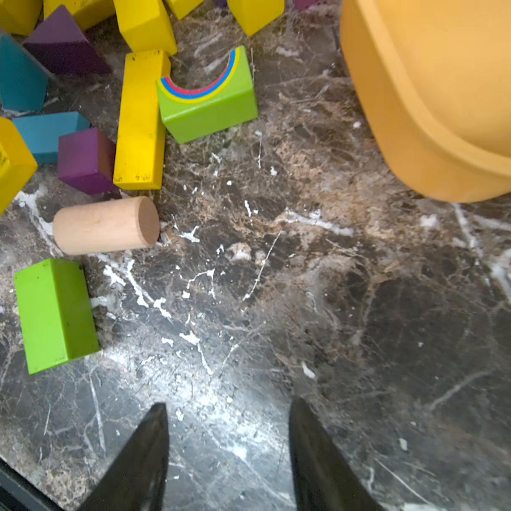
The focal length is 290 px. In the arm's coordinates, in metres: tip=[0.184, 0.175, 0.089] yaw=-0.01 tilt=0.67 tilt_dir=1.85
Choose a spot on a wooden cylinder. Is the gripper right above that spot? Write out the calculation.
Wooden cylinder: at (106, 225)
Where the gripper would land: (258, 368)
Offset right in the picture ~ -0.088 m
Offset up in the picture ~ 0.079 m
Picture right, in the arm's axes = (cos(yaw), sin(yaw)) = (cos(-0.01), sin(-0.01)) = (1.000, -0.010)
Picture up, in the arm's axes = (-sin(yaw), cos(yaw)) = (0.010, 1.000)
Move = offset right * picture right + offset up * picture up = -0.088 * (1.000, -0.010) + 0.079 * (0.010, 1.000) = (-0.087, 0.080) m
Target = tip + move = (0.184, 0.175) + (-0.087, 0.080) = (0.097, 0.255) m
Distance to move = sqrt((-0.087)**2 + 0.080**2) = 0.118 m
Lined up (within 0.02 m)? 0.118 >= 0.02, so no
